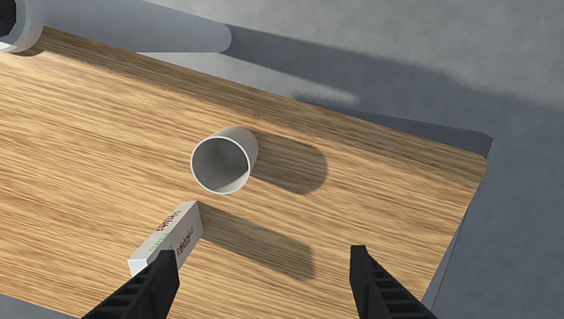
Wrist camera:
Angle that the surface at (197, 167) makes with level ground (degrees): 88
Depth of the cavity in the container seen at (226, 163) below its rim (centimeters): 6.1
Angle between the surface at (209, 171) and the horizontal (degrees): 87
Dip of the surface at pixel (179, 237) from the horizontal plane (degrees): 90
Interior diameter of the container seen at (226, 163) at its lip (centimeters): 5.3
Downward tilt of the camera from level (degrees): 72
